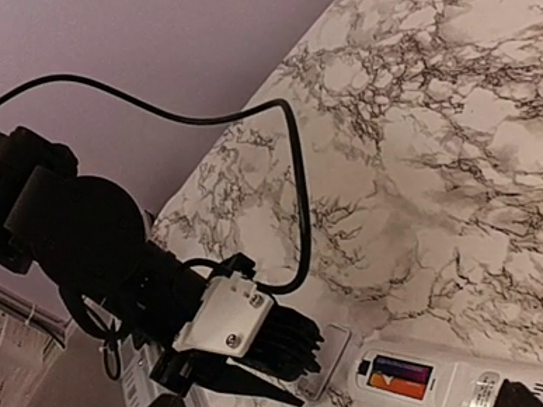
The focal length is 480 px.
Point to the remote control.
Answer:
(490, 392)

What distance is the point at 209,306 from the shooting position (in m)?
0.275

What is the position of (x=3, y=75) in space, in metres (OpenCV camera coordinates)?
(-0.433, -0.194, 0.676)

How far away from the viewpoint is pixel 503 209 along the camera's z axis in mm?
307

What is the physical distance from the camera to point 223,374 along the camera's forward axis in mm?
288

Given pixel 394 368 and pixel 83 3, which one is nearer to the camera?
pixel 394 368

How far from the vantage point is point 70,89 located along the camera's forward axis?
0.721 meters

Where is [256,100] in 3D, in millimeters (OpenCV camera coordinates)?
(-26, -162, 753)

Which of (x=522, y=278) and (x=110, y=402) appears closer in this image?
(x=522, y=278)

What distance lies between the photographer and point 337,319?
14.71 inches

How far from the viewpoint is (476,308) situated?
28.6 cm

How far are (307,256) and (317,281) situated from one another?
25mm

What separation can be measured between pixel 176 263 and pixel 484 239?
0.678 ft

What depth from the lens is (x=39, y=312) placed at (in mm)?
845

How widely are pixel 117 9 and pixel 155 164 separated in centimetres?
26.7

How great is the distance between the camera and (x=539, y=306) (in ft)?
0.825

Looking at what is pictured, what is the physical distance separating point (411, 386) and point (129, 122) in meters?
0.642
